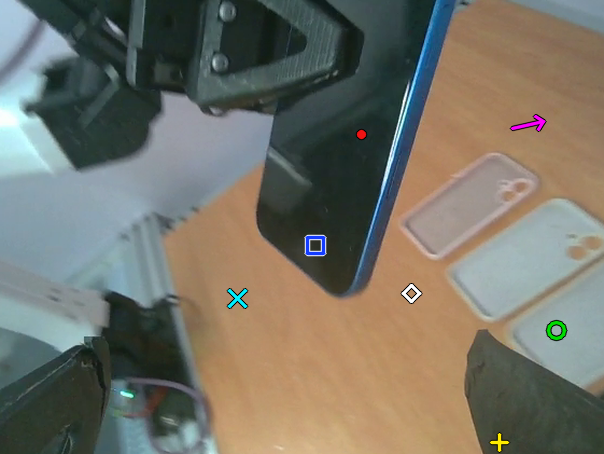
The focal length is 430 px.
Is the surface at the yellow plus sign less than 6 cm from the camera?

No

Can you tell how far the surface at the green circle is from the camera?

About 40.9 cm

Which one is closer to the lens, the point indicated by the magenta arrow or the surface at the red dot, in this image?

The surface at the red dot

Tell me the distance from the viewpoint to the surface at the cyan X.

About 61.1 cm

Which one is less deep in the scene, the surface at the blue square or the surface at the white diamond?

The surface at the blue square

